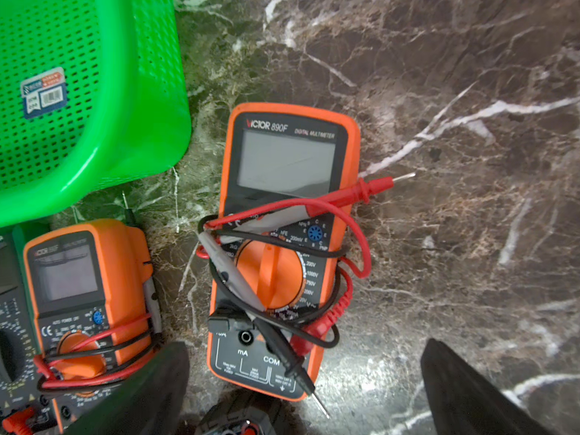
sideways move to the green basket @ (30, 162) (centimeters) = 26 left
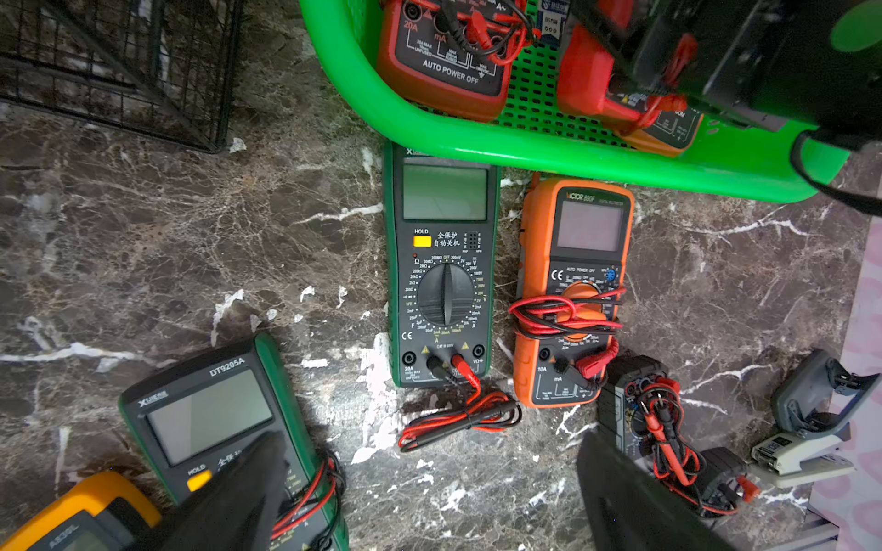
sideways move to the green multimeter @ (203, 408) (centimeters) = 14 left
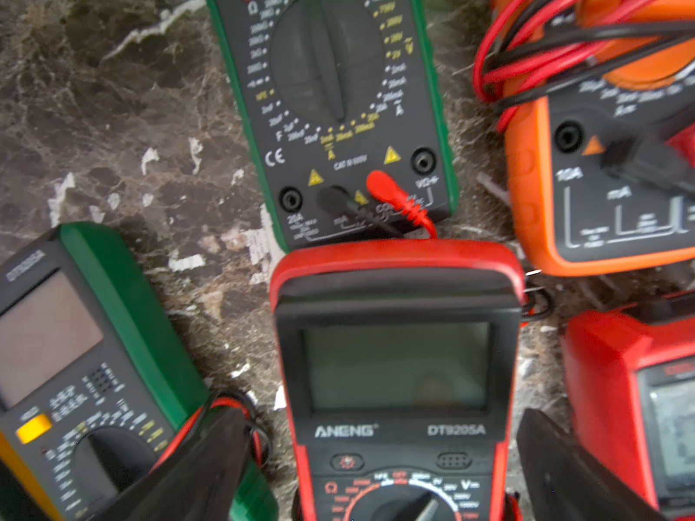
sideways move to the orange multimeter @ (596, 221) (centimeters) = 8 right
